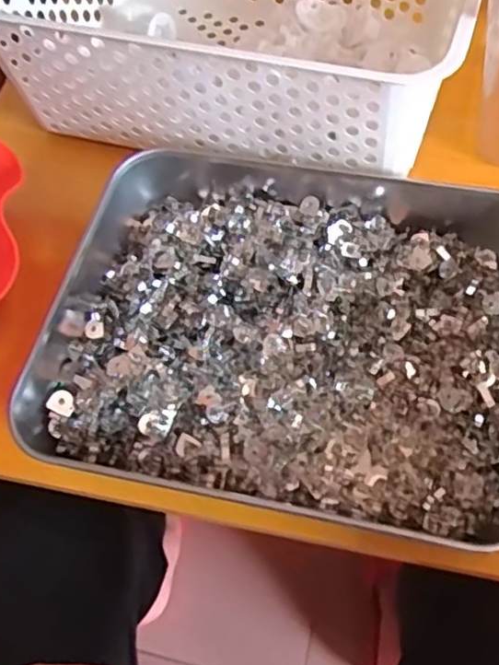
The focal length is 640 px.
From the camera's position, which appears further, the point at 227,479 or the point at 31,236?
the point at 31,236

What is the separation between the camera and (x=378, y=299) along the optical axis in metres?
0.365

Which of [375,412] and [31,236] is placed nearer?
[375,412]

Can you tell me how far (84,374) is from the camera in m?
0.351

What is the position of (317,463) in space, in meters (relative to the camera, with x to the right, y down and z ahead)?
(0.036, 0.068, 0.337)

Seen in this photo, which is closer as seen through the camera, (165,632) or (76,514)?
(76,514)

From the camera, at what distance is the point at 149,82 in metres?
0.371

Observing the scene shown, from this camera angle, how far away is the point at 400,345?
1.157 feet

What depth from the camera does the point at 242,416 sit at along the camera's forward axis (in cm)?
34.5

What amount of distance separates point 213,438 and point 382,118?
195mm

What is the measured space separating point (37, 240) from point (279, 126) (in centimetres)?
17.4

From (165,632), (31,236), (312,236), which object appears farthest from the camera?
(165,632)

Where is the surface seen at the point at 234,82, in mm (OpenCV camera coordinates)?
(-8, -140, 351)

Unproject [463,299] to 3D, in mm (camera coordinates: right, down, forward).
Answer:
(124, -19, 361)

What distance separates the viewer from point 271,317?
0.364 m

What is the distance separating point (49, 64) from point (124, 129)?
0.062m

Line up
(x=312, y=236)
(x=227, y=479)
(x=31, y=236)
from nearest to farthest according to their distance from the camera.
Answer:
(x=227, y=479) < (x=312, y=236) < (x=31, y=236)

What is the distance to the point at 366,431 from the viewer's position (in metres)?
0.340

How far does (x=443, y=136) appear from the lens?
0.425m

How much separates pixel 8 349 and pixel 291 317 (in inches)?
6.44

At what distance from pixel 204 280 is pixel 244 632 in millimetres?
540

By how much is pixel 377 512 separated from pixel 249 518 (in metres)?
0.064

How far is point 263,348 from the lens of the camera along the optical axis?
0.358 m
